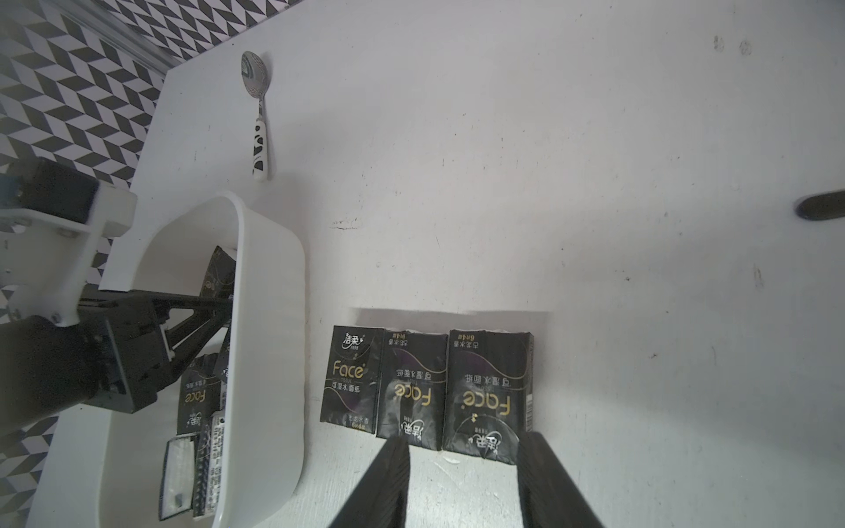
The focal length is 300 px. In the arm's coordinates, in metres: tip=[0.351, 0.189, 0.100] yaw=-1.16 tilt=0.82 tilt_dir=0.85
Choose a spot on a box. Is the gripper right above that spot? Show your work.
Box: pixel (491, 358)
Spot straight below the gripper: (497, 412)
Gap right in the picture ≈ -0.003 m
Gap up in the picture ≈ 0.024 m
Picture right, in the arm's axes = (cos(yaw), sin(yaw)) = (cos(-1.16), sin(-1.16)) = (0.399, -0.917)
Picture up, in the arm's axes = (-sin(yaw), cos(yaw)) = (0.917, 0.399)
Move = gap right · picture right + gap up · picture up = -0.003 · (0.399, -0.917) + 0.024 · (0.917, 0.399) = (0.021, 0.012) m
Target = tip + move = (0.351, 0.189) + (0.021, 0.012) = (0.372, 0.201) m
Length of the move = √(0.021² + 0.012²) = 0.024 m
Lined up (within 0.02 m)? 0.024 ≥ 0.02, so no
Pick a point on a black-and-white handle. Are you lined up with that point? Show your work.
Black-and-white handle: pixel (259, 145)
Spot straight below the gripper: (497, 412)
Gap right in the picture ≈ -0.252 m
Gap up in the picture ≈ 0.231 m
Picture right, in the arm's axes = (cos(yaw), sin(yaw)) = (cos(-1.16), sin(-1.16)) = (0.399, -0.917)
Picture up, in the arm's axes = (-sin(yaw), cos(yaw)) = (0.917, 0.399)
Move = gap right · picture right + gap up · picture up = -0.252 · (0.399, -0.917) + 0.231 · (0.917, 0.399) = (0.111, 0.323) m
Target = tip + move = (0.351, 0.189) + (0.111, 0.323) = (0.462, 0.512) m
Length of the move = √(0.111² + 0.323²) = 0.342 m
Lined up (within 0.02 m)? 0.342 ≥ 0.02, so no
